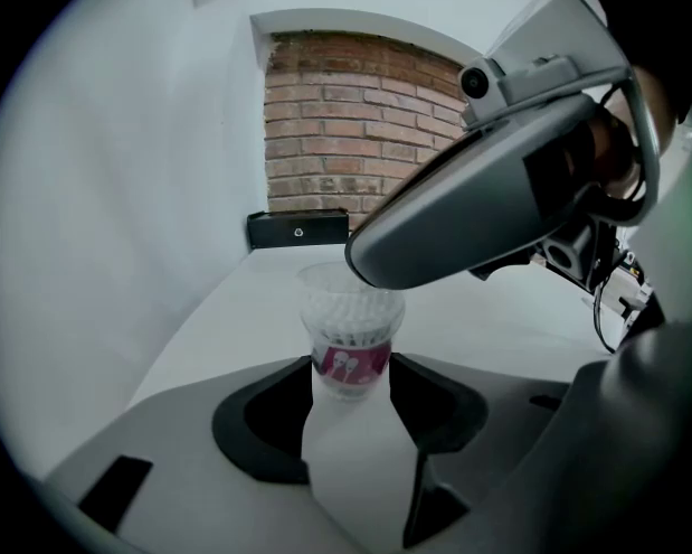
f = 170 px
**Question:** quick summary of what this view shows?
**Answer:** A gripper's black jaws are around a clear plastic cup with a pink label on a white surface, with a second grey device carrying a small camera at right and a brick wall behind.

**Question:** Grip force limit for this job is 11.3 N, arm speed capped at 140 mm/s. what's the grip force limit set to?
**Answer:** 11.3 N

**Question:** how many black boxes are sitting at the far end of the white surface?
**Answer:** There is one black box at the far end.

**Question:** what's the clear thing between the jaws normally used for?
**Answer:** It's a cup-like container, normally used to hold food or drink.

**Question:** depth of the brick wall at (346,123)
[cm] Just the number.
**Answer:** 39.4

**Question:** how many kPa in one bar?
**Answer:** One bar is 100 kPa.

